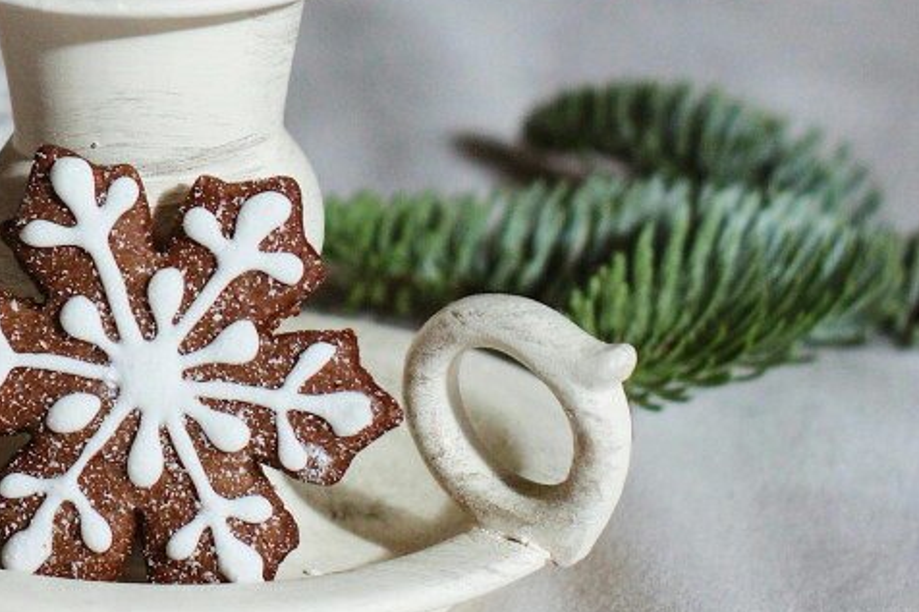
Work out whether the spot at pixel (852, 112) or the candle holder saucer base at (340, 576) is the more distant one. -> The spot at pixel (852, 112).
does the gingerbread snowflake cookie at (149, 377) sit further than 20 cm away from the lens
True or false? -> True.
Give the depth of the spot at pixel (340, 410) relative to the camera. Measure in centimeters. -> 46.4 cm.
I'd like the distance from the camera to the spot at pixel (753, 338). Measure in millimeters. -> 516 mm.
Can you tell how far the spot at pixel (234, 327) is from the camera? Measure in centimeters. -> 46.3 cm.
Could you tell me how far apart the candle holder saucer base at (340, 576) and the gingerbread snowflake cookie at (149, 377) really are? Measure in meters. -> 0.033 m.
